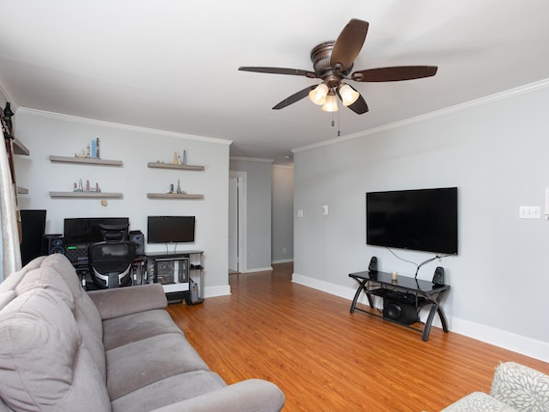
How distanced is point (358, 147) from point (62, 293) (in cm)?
417

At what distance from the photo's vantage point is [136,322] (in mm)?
2308

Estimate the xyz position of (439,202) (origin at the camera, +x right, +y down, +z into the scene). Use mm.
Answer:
(1916, -45, 3635)

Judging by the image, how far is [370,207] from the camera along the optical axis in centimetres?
446

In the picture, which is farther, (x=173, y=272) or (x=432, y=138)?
(x=173, y=272)

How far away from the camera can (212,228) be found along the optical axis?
5056 mm

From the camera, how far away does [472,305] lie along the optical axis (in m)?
3.39

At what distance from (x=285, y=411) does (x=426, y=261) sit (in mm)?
2573

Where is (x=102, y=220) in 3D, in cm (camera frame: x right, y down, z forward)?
(-226, 19, 406)

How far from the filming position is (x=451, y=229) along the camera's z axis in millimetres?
3527

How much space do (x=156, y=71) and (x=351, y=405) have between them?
303 centimetres

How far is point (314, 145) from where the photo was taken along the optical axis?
18.1 feet

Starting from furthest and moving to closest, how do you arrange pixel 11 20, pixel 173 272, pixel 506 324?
pixel 173 272 → pixel 506 324 → pixel 11 20

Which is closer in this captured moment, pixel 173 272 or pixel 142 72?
pixel 142 72

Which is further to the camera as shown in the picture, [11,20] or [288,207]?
[288,207]

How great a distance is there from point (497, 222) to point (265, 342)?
106 inches

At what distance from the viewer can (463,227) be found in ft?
11.5

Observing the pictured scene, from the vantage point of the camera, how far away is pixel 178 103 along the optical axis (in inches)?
135

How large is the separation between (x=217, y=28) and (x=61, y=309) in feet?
6.06

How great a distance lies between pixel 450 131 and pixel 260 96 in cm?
223

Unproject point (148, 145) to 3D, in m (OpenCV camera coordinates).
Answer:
(-1.85, -0.89, 4.52)

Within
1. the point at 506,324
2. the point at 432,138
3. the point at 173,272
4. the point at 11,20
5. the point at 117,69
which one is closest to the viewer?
the point at 11,20

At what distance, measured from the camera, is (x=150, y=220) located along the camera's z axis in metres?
4.42
